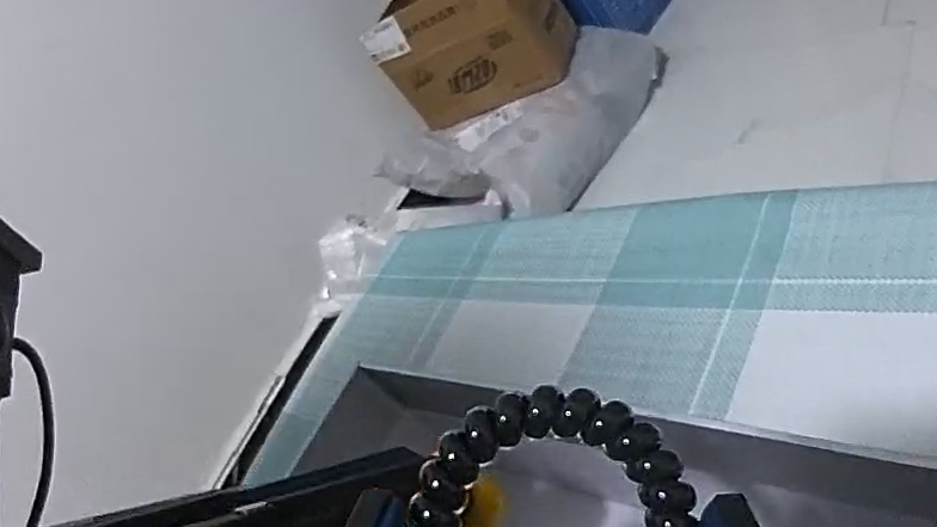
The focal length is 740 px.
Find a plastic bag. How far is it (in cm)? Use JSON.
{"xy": [536, 148], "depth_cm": 104.5}
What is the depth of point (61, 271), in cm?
83.0
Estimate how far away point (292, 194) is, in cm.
109.7
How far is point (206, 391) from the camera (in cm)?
101.1
